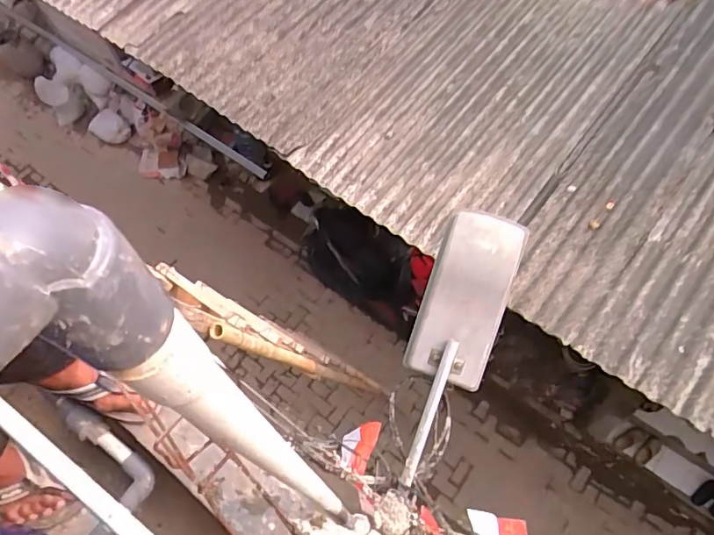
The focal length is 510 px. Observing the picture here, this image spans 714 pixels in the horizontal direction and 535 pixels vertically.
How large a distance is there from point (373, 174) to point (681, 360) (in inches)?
48.80

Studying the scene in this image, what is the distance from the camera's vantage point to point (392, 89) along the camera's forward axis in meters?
2.23

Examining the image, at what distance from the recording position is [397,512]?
0.83 metres

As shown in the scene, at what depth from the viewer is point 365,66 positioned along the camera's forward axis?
7.522 feet

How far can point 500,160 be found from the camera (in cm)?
195.4

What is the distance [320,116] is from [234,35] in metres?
0.68

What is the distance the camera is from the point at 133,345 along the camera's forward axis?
14.9 centimetres

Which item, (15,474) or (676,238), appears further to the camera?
(676,238)

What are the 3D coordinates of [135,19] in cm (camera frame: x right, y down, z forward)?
(-107.8, -120.8, 247.0)

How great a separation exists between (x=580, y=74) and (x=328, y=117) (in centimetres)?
103.7

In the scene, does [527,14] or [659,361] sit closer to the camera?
[659,361]

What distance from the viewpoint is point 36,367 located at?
723 millimetres

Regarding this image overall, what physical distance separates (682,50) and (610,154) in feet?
1.86

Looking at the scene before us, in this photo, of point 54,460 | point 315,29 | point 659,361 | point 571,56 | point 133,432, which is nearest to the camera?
point 54,460

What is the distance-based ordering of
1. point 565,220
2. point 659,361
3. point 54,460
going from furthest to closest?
point 565,220
point 659,361
point 54,460

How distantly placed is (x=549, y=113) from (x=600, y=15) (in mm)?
499

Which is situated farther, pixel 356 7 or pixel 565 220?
pixel 356 7

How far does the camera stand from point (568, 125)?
78.32 inches

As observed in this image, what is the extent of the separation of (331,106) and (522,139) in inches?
32.25

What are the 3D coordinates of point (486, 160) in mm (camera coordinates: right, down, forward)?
(505, -421, 1983)

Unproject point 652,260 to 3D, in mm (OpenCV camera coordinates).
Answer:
(1014, -23, 1734)

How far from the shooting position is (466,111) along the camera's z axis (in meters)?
2.09

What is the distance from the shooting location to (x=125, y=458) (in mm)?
853
